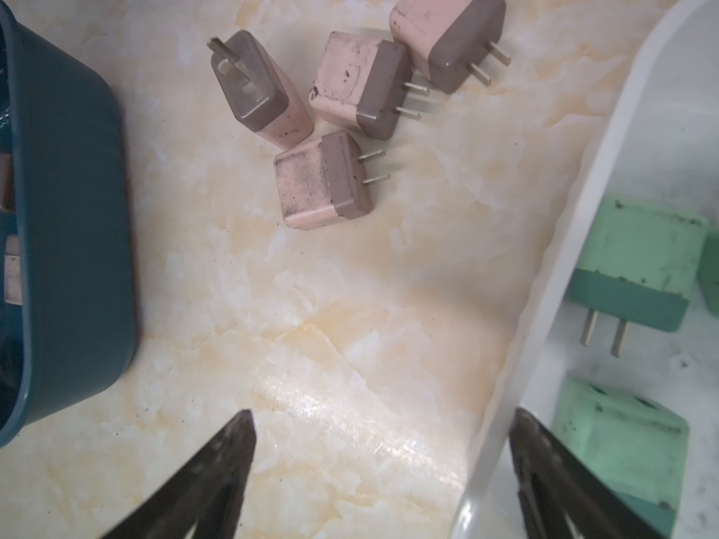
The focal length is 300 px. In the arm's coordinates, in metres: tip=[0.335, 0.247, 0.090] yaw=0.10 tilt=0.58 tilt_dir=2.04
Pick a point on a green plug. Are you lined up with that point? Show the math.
Green plug: pixel (633, 277)
Going straight down, the gripper lands at: (418, 373)
Error right in the image: about 0.092 m
Error up in the image: about 0.048 m
Image right, in the arm's axes = (cos(yaw), sin(yaw)) = (cos(0.10), sin(0.10)) = (0.995, 0.100)
Image up, in the arm's axes = (-sin(yaw), cos(yaw)) = (-0.100, 0.995)
Move = error right * image right + error up * image up = 0.092 * (0.995, 0.100) + 0.048 * (-0.100, 0.995) = (0.087, 0.057) m
Goal = tip + move = (0.335, 0.247) + (0.087, 0.057) = (0.422, 0.304) m
Distance to move = sqrt(0.087^2 + 0.057^2) = 0.104 m
Lined up (within 0.02 m)? 0.104 >= 0.02, so no
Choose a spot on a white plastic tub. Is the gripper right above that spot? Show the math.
White plastic tub: pixel (712, 141)
Going straight down, the gripper lands at: (418, 373)
Error right in the image: about 0.141 m
Error up in the image: about 0.109 m
Image right, in the arm's axes = (cos(yaw), sin(yaw)) = (cos(0.10), sin(0.10)) = (0.995, 0.100)
Image up, in the arm's axes = (-sin(yaw), cos(yaw)) = (-0.100, 0.995)
Move = error right * image right + error up * image up = 0.141 * (0.995, 0.100) + 0.109 * (-0.100, 0.995) = (0.129, 0.123) m
Goal = tip + move = (0.335, 0.247) + (0.129, 0.123) = (0.464, 0.370) m
Distance to move = sqrt(0.129^2 + 0.123^2) = 0.178 m
Lined up (within 0.02 m)? 0.178 >= 0.02, so no
